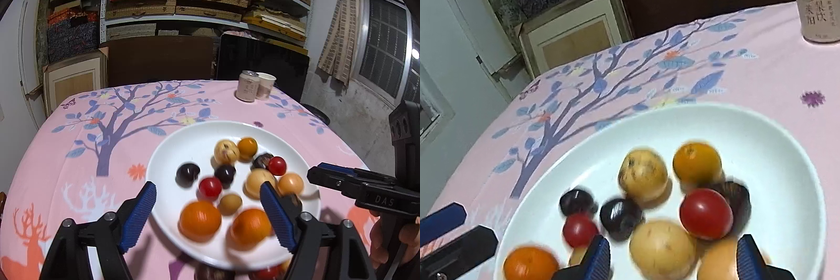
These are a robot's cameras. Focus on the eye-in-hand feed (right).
the yellow fruit at (663, 250) measured width (metres): 0.045
the yellow fruit at (663, 250)/the can at (820, 7) closer to camera: yellow fruit
